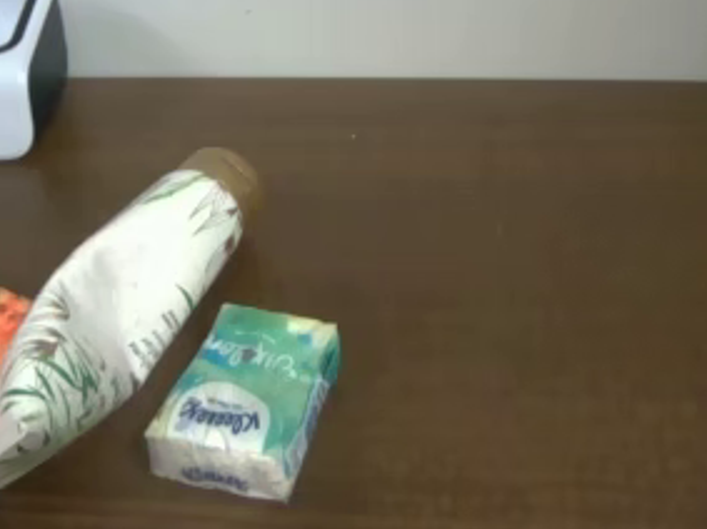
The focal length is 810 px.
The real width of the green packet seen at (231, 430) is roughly 5.2 cm.
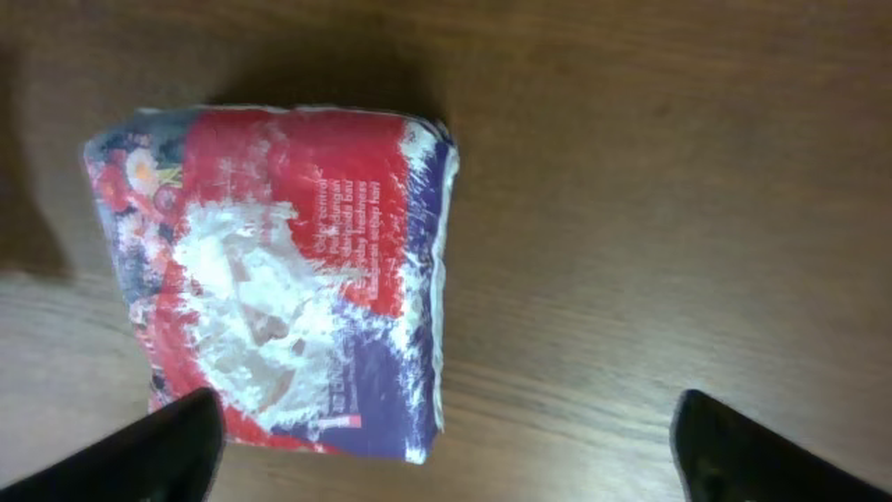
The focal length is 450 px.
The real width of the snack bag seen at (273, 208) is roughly 11.6 cm.
